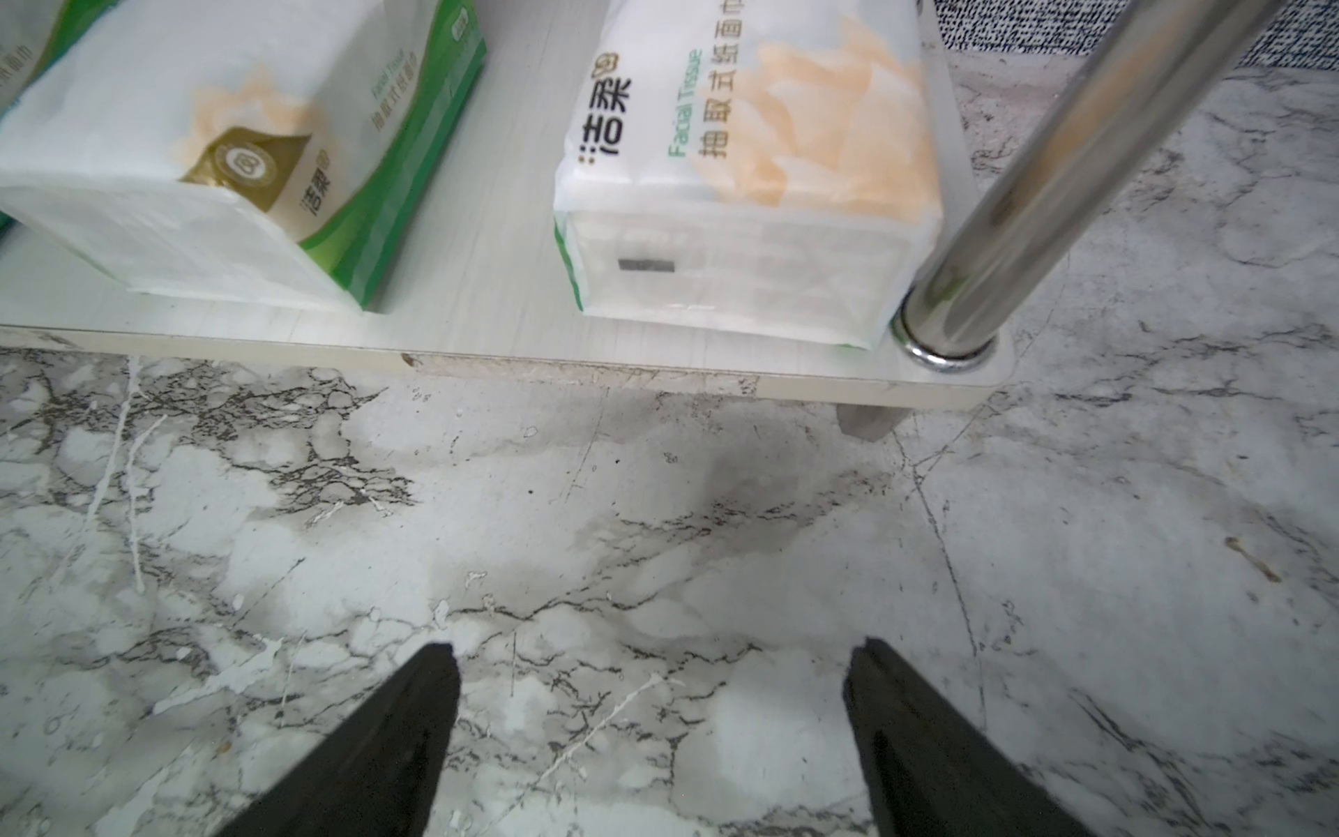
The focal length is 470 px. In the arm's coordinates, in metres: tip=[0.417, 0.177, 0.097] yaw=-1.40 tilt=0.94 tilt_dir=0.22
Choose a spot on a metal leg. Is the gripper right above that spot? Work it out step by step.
Metal leg: at (867, 423)
Going straight down, the gripper lands at: (668, 671)
Offset right in the image ≈ 0.081 m
Offset up in the image ≈ 0.083 m
Image right, in the arm's axes = (cos(yaw), sin(yaw)) = (cos(-1.40), sin(-1.40)) = (0.170, -0.985)
Image up, in the arm's axes = (-sin(yaw), cos(yaw)) = (0.985, 0.170)
Move = offset right × image right + offset up × image up = 0.081 × (0.170, -0.985) + 0.083 × (0.985, 0.170) = (0.096, -0.066) m
New position = tip + move = (0.417, 0.177) + (0.096, -0.066) = (0.513, 0.111) m
Distance to move = √(0.096² + (-0.066)²) = 0.116 m
Lined up (within 0.02 m)? 0.116 ≥ 0.02, so no
